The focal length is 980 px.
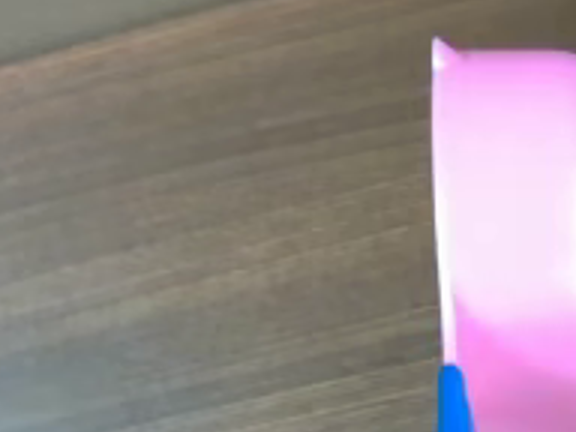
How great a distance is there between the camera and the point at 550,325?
0.388 feet

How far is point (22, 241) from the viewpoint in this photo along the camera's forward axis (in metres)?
0.528

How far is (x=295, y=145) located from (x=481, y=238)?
0.388 m

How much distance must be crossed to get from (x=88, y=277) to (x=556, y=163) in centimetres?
40.5

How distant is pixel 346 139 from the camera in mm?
499

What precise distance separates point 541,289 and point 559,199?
0.039 ft

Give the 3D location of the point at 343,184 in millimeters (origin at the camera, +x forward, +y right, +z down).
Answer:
(487, 29, -15)

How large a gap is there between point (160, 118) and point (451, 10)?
0.162 m

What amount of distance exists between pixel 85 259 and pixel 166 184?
0.054 meters

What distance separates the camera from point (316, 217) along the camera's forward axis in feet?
1.581

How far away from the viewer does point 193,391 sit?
457 millimetres

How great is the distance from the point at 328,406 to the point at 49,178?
0.203 m

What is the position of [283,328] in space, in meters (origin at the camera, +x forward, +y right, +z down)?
(0.458, -0.001, 0.053)

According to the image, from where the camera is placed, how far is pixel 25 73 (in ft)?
1.911

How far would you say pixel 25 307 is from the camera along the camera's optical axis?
50.8cm

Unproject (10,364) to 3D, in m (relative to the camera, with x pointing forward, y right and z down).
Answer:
(0.494, -0.128, 0.072)

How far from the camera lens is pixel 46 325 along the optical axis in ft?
1.635

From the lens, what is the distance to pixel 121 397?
0.467 m
